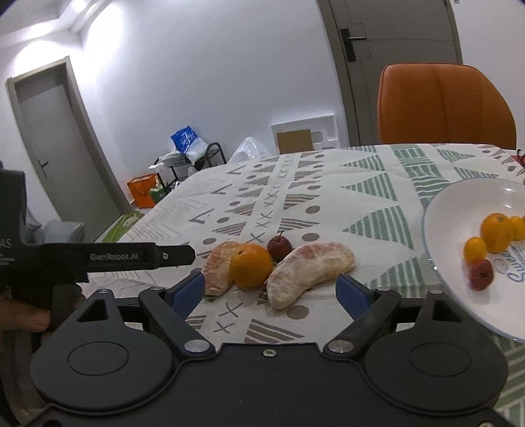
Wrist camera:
Using the small orange near (250, 264) as the anchor, say whether the white plate near (454, 214) is right or left of it in the image. right
The small orange near (250, 264) narrower than 6 centimeters? (yes/no) Yes
